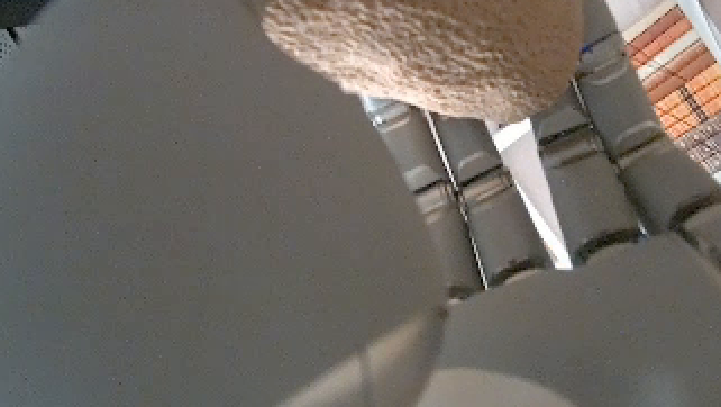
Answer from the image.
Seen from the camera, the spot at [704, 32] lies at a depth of 471 mm.
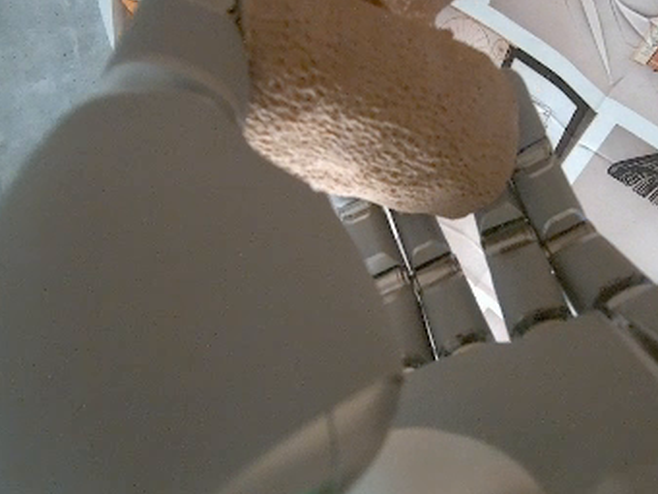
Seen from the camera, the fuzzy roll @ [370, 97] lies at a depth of 102 mm.
